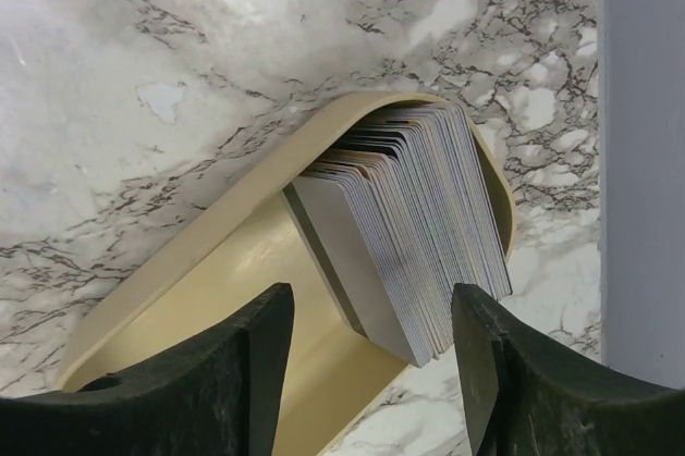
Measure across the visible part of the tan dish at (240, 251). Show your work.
Actual span ≈ 10.5 cm
Opposite edges: (214, 205), (386, 384)
Span in the image = sqrt((386 - 214)^2 + (384 - 205)^2) = 248 px
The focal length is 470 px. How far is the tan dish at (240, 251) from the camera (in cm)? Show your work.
Distance from the camera = focal length * actual span / span in the image = 470 * 10.5 / 248 = 19.9 cm
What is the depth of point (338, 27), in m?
0.19
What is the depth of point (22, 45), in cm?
14.9
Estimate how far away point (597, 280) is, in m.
0.31
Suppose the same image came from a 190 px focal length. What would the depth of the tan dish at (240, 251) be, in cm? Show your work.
Distance from the camera = focal length * actual span / span in the image = 190 * 10.5 / 248 = 8.0 cm
